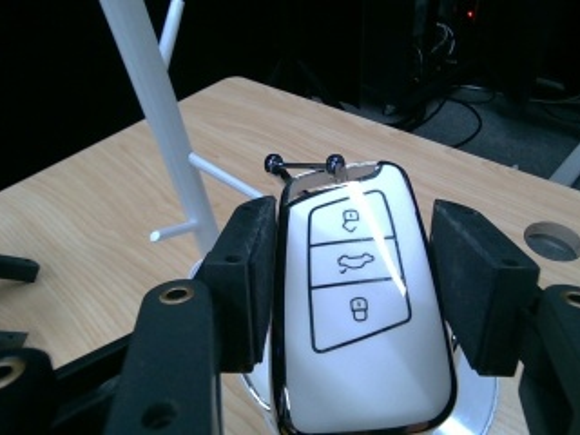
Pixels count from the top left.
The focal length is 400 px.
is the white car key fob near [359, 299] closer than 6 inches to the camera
Yep
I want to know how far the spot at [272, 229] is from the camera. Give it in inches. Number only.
3.9
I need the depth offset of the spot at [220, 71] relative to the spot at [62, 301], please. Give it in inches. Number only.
35.2
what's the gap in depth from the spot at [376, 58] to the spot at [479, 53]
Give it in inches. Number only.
9.0
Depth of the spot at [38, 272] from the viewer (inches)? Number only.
15.8
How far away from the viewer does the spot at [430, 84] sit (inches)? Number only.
62.2
